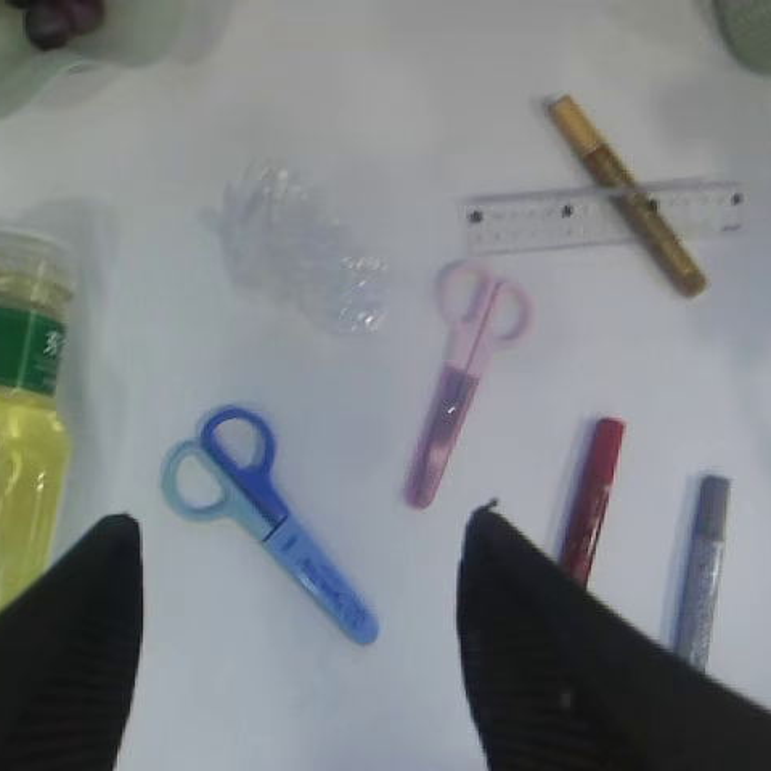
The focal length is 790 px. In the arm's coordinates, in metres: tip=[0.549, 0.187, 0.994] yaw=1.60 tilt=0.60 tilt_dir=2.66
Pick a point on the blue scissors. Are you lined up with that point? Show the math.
Blue scissors: pixel (272, 522)
Going straight down, the gripper lands at: (126, 507)
Error right in the image: about 0.062 m
Error up in the image: about -0.006 m
Image right, in the arm's axes = (cos(yaw), sin(yaw)) = (cos(1.60), sin(1.60)) = (-0.029, 1.000)
Image up, in the arm's axes = (-sin(yaw), cos(yaw)) = (-1.000, -0.029)
Move = error right * image right + error up * image up = 0.062 * (-0.029, 1.000) + (-0.006) * (-1.000, -0.029) = (0.004, 0.062) m
Goal = tip + move = (0.549, 0.187) + (0.004, 0.062) = (0.553, 0.249) m
Distance to move = sqrt(0.004^2 + 0.062^2) = 0.062 m
Lined up (within 0.02 m)? 0.062 >= 0.02, so no
